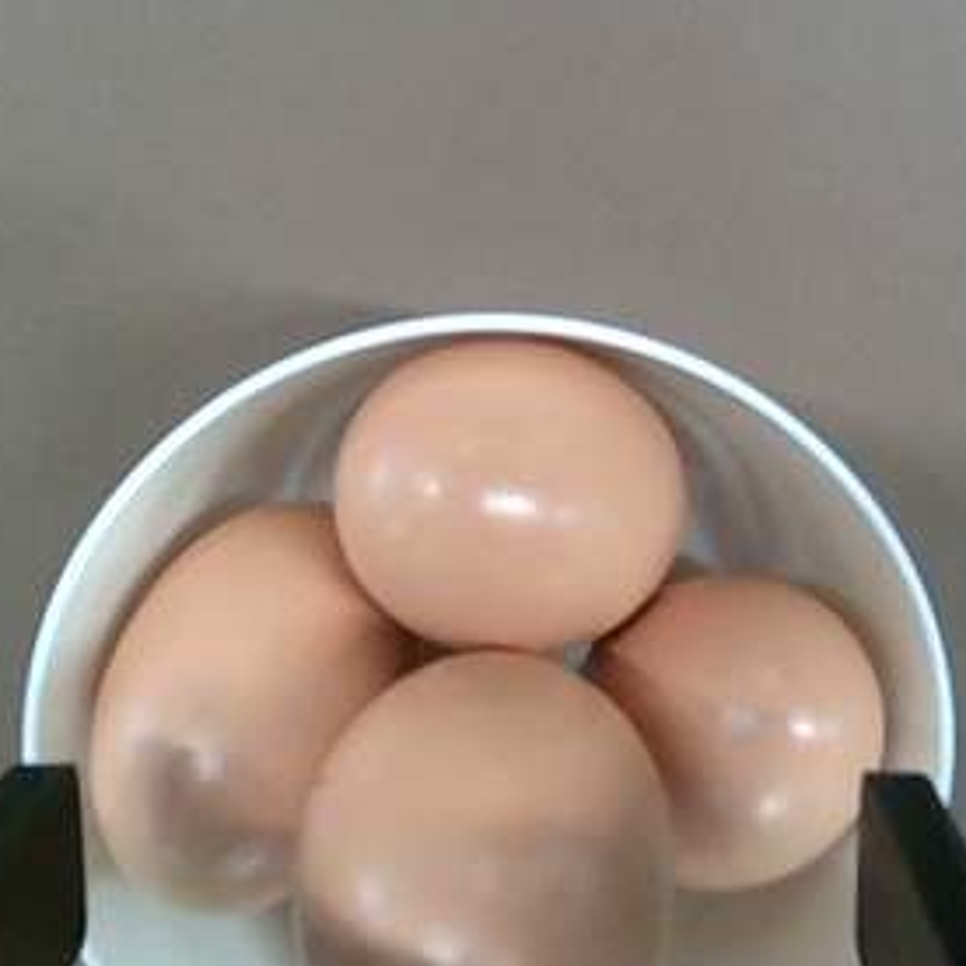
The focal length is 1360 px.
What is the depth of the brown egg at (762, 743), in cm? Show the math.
Physical size ≈ 3.7 cm
Edge pixels: (691, 583), (813, 855)
Size in the image = √((813 - 691)² + (855 - 583)²) = 298 px
Distance = focal length · physical size / size in the image = 1360 · 3.7 / 298 = 16.9 cm
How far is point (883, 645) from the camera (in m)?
0.176
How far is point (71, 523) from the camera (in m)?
0.209
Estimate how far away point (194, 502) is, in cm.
17.8
